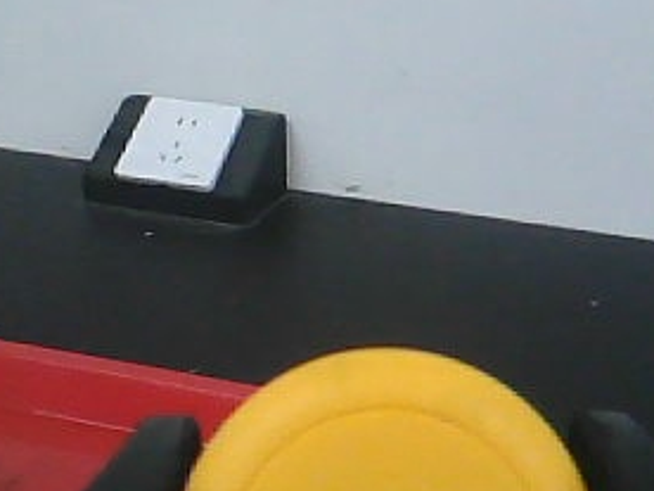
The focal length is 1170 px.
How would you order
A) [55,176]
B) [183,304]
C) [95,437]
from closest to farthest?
1. [95,437]
2. [183,304]
3. [55,176]

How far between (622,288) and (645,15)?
20.4cm

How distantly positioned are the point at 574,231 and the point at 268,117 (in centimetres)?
27.0

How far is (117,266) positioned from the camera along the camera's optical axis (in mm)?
872

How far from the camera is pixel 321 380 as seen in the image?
0.114 metres

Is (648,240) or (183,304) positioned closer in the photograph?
(183,304)

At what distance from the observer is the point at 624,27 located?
2.846ft

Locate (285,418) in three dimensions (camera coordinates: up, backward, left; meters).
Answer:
(-0.016, -0.111, 0.004)

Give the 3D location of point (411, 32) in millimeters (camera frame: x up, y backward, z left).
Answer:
(170, -925, -67)

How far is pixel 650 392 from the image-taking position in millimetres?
714

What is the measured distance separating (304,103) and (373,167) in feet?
0.259

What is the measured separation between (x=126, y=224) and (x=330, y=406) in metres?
0.849

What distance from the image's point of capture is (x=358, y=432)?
0.362 feet

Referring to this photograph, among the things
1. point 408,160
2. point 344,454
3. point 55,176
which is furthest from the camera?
point 55,176

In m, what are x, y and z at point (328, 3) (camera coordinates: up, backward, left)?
(0.195, -0.940, -0.001)

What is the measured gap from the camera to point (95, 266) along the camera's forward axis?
0.872m

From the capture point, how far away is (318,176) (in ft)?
3.298

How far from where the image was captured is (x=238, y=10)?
97.0cm

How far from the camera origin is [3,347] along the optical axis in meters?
0.696

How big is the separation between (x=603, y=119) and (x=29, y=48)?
50.8cm

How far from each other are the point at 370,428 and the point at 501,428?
12mm

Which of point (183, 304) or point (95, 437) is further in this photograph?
point (183, 304)

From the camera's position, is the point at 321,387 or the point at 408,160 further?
the point at 408,160
